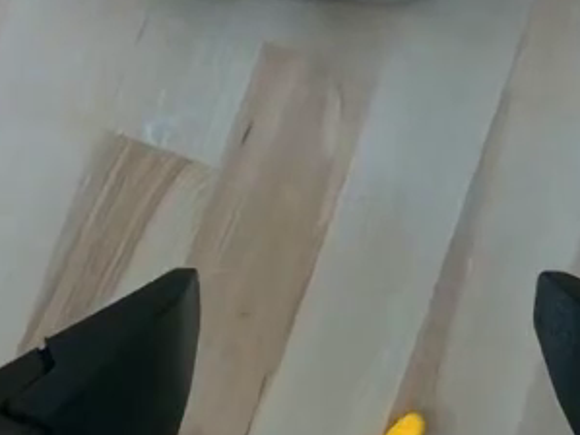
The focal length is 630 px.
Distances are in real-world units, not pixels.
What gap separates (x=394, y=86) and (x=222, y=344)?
0.364 ft

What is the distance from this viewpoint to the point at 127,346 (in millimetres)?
77

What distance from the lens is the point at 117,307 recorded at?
90mm

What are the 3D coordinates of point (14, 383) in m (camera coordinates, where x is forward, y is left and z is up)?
(0.068, 0.029, -0.017)

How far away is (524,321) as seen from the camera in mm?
230

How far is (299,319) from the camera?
0.744ft

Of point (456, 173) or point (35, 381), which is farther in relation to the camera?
point (456, 173)

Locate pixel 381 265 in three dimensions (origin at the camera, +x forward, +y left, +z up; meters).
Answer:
(0.227, -0.033, -0.017)

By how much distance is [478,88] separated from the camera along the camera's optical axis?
0.737 ft

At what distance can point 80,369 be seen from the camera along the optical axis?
0.232 ft

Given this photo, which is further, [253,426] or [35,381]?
[253,426]

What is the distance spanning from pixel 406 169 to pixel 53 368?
0.564 feet

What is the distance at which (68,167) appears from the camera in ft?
0.724

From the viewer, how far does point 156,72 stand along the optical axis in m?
0.220

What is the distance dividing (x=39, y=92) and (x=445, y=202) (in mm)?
148

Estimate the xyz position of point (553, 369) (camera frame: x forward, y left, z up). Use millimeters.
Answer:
(101, -43, -24)

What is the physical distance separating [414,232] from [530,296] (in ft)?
0.163

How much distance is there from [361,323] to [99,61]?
13.1 cm

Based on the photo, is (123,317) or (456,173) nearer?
(123,317)

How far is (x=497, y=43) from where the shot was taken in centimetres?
22.4

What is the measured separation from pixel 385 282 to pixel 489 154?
0.198 ft
